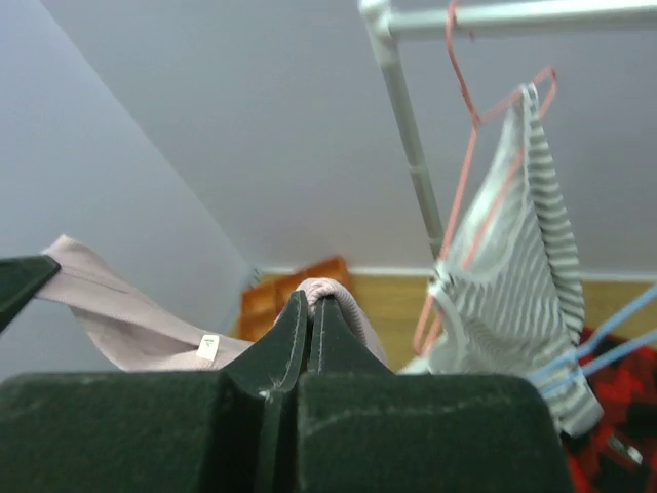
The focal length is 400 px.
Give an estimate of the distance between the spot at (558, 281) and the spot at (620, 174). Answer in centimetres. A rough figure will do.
19 cm.

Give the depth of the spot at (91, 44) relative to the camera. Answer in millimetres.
721 mm.

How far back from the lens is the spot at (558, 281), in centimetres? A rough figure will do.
55 cm.

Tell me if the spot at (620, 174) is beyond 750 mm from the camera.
Nope.

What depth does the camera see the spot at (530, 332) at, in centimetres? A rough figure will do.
50 cm.

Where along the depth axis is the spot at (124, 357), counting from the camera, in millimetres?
250 mm.

